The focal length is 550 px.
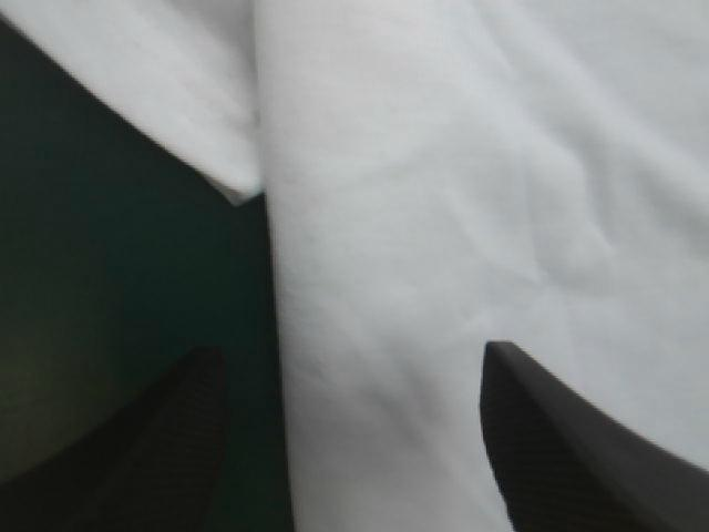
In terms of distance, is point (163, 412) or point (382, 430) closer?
point (163, 412)

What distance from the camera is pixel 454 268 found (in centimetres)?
15.2

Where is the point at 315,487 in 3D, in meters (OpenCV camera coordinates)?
(-0.009, 0.067, 0.149)

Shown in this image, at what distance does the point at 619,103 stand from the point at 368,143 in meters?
0.07

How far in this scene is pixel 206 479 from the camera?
106 millimetres

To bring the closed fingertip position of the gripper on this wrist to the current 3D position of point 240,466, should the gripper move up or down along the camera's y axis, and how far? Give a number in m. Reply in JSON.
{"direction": "down", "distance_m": 0.029}

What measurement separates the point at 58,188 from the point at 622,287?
0.15m

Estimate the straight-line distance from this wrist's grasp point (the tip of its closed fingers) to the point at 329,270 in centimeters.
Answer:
3.4

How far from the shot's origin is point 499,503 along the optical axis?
0.16 metres

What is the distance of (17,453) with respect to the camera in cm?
13.6

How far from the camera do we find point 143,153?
0.454ft

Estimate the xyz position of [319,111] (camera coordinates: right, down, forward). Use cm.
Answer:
(-0.8, -3.4, 14.4)

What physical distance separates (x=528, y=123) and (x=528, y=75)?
1.3 cm

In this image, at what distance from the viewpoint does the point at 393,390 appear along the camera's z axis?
148 millimetres

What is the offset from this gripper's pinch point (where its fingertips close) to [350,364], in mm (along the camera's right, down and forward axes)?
(-1, 2, 24)

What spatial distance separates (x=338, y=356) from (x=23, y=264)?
0.08 metres

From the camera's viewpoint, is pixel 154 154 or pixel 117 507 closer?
pixel 117 507

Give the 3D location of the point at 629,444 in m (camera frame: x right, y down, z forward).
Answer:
(0.039, 0.029, 0.077)

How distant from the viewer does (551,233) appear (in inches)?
6.16

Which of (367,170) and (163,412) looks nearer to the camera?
(163,412)

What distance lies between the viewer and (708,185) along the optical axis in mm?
162

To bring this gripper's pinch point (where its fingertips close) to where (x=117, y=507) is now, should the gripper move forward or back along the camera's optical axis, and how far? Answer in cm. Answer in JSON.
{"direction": "back", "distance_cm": 5.2}

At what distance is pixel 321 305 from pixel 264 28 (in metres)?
0.07

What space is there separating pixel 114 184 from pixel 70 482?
0.09 m

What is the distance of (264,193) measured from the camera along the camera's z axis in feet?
0.47
